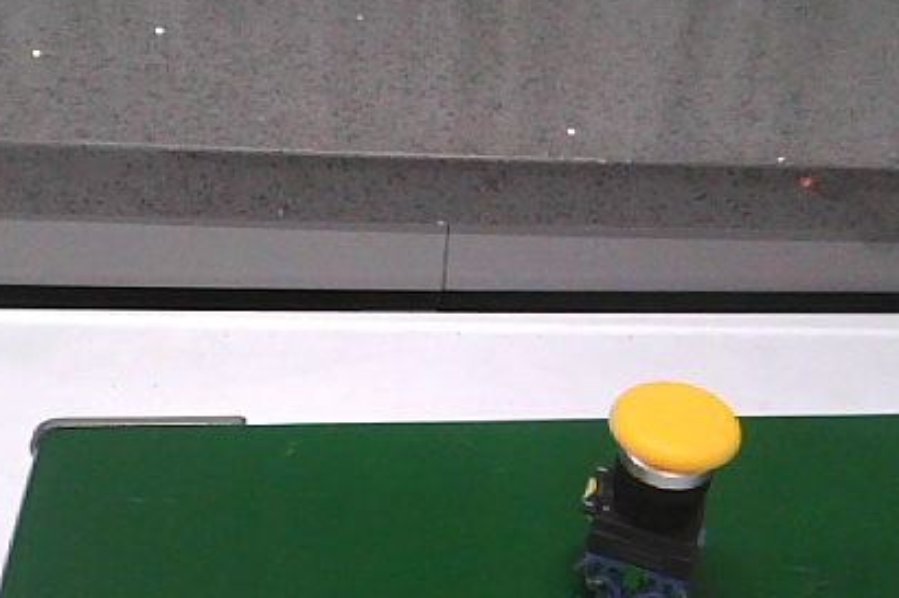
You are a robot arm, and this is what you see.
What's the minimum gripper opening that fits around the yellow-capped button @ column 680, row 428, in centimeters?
4
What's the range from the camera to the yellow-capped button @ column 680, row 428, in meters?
0.32
